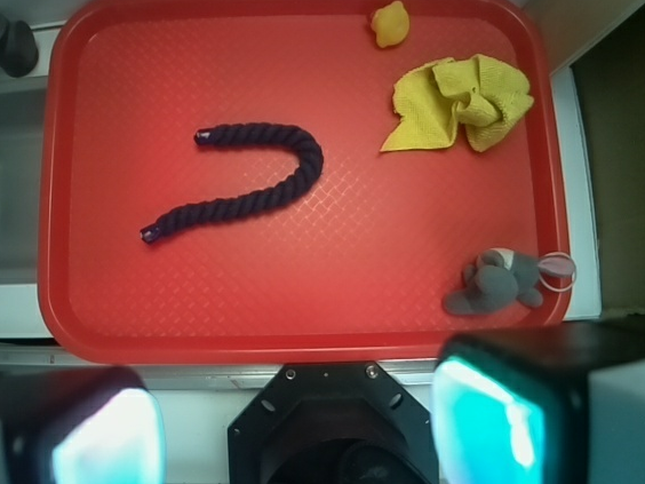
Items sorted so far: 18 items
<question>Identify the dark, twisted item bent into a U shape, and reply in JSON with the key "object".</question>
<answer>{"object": "rope"}</answer>
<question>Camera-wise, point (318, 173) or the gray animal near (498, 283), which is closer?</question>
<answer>gray animal near (498, 283)</answer>
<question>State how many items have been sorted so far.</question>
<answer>18 items</answer>
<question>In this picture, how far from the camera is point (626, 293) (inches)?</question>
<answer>11.6</answer>
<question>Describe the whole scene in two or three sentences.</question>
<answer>A red tray with a textured surface holds a dark twisted rope bent into a curve, a crumpled yellow cloth, a small yellow object near the top edge and a gray plush animal in the lower right corner. Parts of a black gripper with brightly lit fingers are visible along the bottom of the photo.</answer>
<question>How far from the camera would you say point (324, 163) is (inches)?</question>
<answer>12.0</answer>
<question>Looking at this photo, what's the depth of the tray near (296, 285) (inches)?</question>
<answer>11.5</answer>
